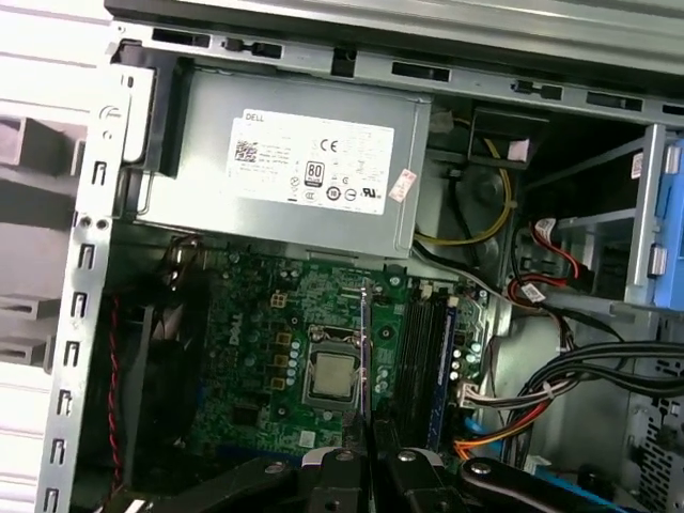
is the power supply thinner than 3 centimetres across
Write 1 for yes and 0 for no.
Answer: 0
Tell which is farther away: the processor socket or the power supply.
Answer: processor socket
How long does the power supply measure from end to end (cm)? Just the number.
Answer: 11.4
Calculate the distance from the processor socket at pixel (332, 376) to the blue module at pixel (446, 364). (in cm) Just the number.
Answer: 8.9
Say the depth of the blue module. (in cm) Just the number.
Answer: 32.7
